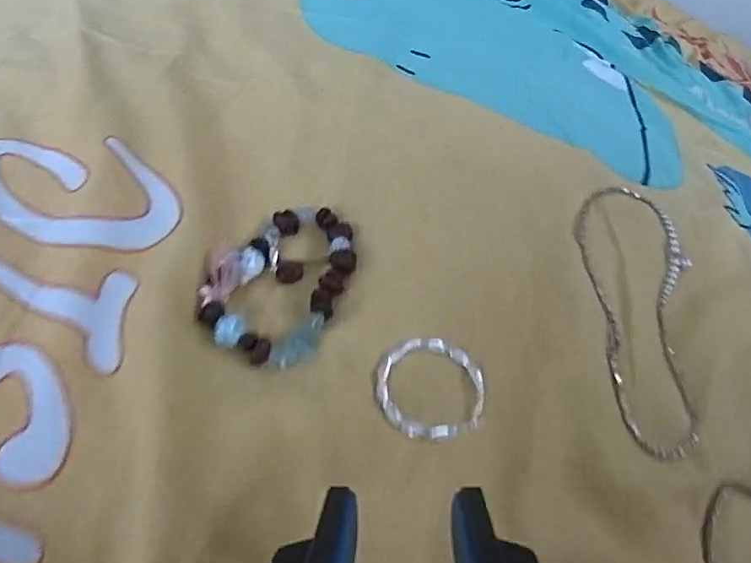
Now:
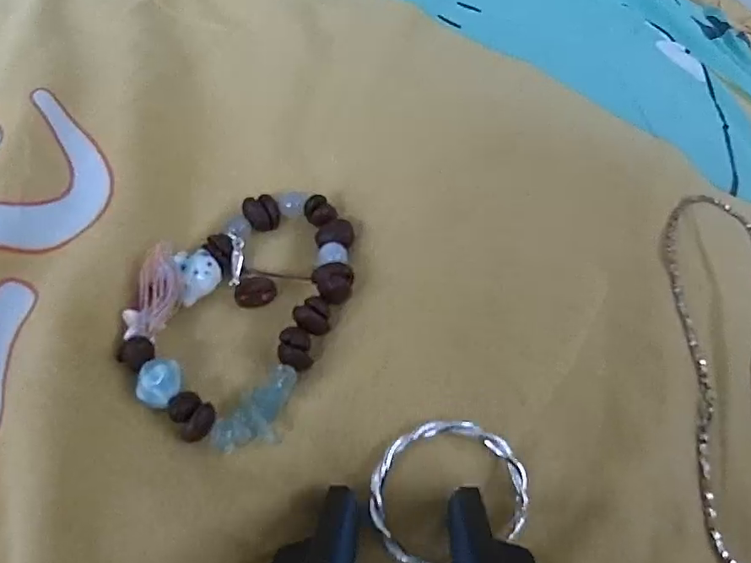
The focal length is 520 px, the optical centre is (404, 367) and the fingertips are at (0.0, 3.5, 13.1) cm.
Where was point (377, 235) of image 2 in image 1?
[368, 230]
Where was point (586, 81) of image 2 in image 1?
[517, 107]
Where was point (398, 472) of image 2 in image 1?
[396, 376]
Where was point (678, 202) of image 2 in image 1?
[590, 194]
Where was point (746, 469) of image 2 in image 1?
[654, 378]
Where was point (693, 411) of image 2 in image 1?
[602, 337]
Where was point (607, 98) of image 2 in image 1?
[534, 118]
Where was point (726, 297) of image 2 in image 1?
[630, 260]
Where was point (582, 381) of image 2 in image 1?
[516, 316]
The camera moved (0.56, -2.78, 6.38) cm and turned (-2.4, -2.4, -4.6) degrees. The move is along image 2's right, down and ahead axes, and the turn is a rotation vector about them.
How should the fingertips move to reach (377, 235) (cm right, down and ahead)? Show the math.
Match in image 1: (368, 230)
Lens distortion: small
Without the rotation = (368, 230) rotated by (2.4, 2.4, 4.6) degrees = (402, 205)
Disparity in y = 205 − 235 = -30 px
Pixels from centre = 205 − 367 = -162 px
Depth = (focal length × move down − pixels from centre × move ahead) / disparity = (520 × (-2.78) − (-162) × 6.38) / (-30) = (-1445.6 − (-1033.56)) / (-30) = -412.04 / (-30) = 13.7 cm
Right of the camera ≈ -0.8 cm
Down from the camera ≈ -3.6 cm
From the fingertips = (right, down, depth) − fingertips = (-0.8, -3.6, 13.7) − (0.0, 3.5, 13.1) = (-0.8, -7.1, 0.6) cm
Would closing now pinch that exact spot? no
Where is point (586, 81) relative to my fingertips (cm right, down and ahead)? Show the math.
Match in image 1: (517, 107)
Lens distortion: too large to triangulate
Depth ≈ 21.8 cm
Right of the camera ≈ 9.0 cm
Down from the camera ≈ -14.2 cm
From the fingertips = (right, down, depth) − fingertips = (9.0, -14.2, 21.8) − (0.0, 3.5, 13.1) = (9.0, -17.7, 8.7) cm
Would closing now pinch that exact spot? no
